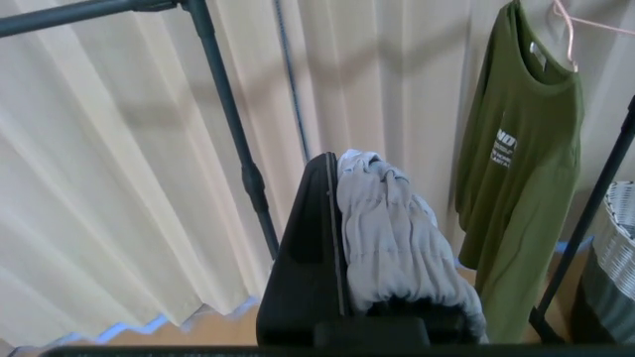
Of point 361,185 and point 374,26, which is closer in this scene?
point 361,185

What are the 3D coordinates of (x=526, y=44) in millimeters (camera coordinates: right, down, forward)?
(343, -216, 522)

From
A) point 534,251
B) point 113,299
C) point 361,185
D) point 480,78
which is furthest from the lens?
point 113,299

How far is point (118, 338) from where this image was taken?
1331 millimetres

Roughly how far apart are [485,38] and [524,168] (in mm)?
349

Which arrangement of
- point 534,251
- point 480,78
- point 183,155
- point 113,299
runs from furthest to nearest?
point 113,299 > point 183,155 > point 480,78 > point 534,251

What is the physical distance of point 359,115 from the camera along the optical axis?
835mm

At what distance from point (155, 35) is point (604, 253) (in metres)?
1.202

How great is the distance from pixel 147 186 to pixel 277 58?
0.504 metres

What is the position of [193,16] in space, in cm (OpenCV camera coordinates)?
(-14.8, -20.1, 40.3)

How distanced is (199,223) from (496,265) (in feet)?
2.586

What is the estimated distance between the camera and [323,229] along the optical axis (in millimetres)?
92

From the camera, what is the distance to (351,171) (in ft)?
0.352

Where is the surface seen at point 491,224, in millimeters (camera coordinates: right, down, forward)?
(375, 98, 684)

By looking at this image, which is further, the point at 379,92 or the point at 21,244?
the point at 21,244

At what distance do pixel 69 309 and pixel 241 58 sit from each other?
1208mm

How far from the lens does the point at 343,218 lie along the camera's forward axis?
0.305ft

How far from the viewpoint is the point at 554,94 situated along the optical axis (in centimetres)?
45.1

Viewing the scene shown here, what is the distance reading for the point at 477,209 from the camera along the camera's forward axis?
0.725 meters

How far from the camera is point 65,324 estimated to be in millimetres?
1312

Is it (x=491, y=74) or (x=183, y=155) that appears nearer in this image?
(x=491, y=74)

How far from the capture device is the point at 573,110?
16.48 inches

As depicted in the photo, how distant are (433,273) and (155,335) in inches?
60.94
